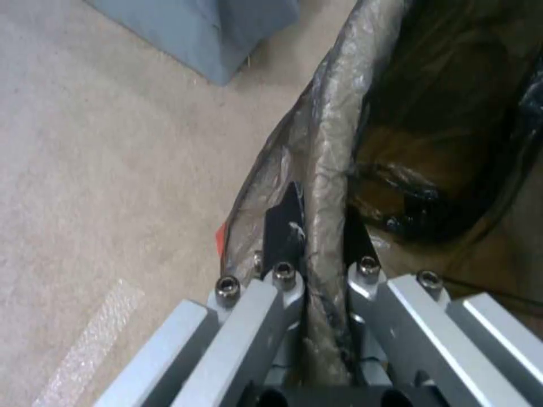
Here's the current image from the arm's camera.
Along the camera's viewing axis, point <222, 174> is 50.4cm out.
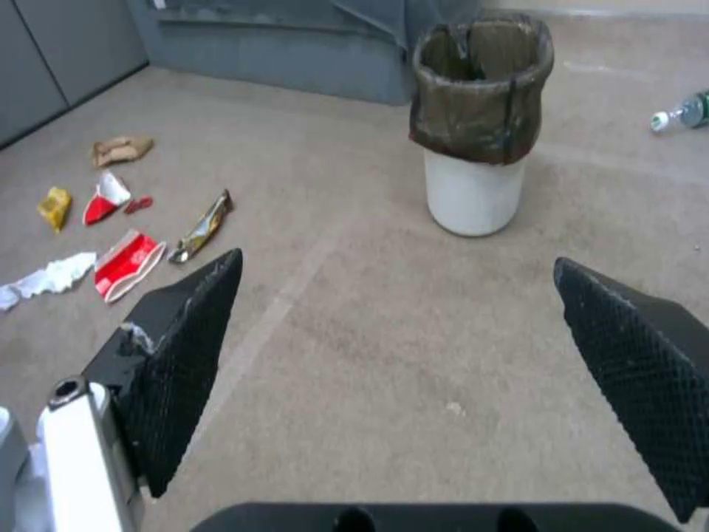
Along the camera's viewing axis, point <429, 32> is 74.2cm out.
